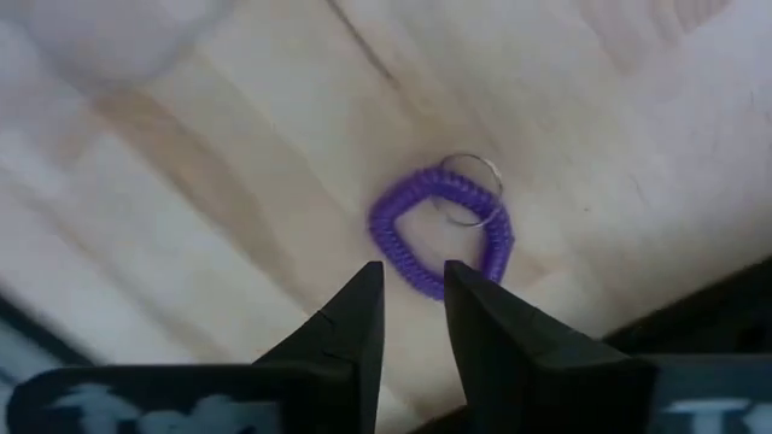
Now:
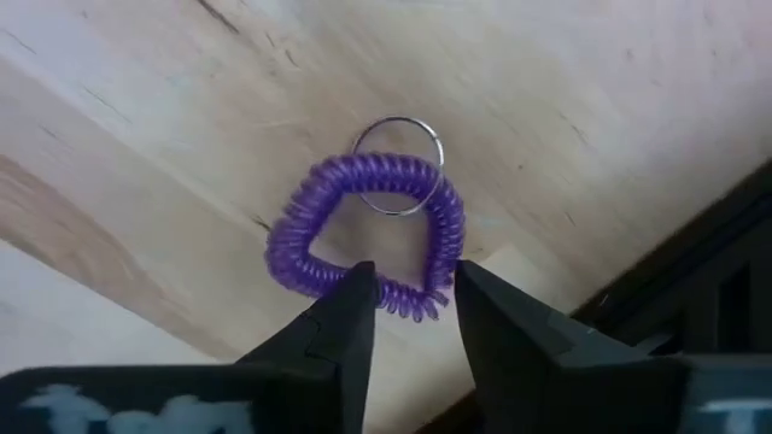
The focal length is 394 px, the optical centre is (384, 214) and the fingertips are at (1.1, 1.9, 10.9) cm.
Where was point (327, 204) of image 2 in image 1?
[407, 203]
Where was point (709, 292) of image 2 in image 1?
[728, 337]
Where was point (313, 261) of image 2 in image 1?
[398, 248]
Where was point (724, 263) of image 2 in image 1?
[746, 316]
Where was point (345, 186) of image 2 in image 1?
[425, 192]
